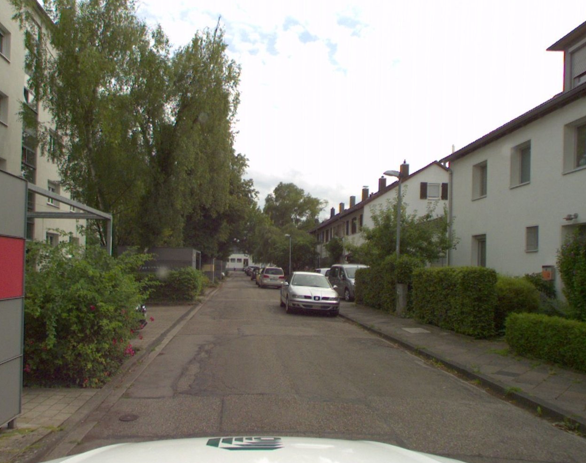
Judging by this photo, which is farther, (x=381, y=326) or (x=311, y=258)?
(x=311, y=258)

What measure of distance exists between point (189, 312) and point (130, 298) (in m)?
8.63

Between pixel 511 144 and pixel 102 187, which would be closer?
pixel 511 144

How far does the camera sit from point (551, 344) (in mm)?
7550

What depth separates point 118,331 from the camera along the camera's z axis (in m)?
6.29

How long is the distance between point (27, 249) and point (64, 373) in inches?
98.3

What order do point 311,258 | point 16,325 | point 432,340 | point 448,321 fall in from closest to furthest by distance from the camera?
point 16,325, point 432,340, point 448,321, point 311,258

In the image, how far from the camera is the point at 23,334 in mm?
4000

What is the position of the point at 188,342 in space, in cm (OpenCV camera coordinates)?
(-218, 225, 895)

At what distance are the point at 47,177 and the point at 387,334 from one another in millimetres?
20482

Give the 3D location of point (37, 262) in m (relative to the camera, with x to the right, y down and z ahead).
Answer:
(-4.05, 0.49, 6.73)

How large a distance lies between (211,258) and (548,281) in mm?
24886

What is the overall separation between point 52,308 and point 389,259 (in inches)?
464

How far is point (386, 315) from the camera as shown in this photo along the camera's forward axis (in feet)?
47.2

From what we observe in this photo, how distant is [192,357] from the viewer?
7549 mm

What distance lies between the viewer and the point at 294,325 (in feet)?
39.1

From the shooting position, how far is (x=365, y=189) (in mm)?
48170

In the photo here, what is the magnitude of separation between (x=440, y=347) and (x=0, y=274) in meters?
7.78

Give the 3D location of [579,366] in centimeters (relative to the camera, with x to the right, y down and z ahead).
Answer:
(408, 197, 706)

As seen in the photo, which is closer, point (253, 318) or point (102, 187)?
point (253, 318)

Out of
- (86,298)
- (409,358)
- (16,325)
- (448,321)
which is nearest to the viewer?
(16,325)

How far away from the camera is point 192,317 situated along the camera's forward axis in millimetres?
13380

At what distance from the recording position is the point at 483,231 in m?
17.6
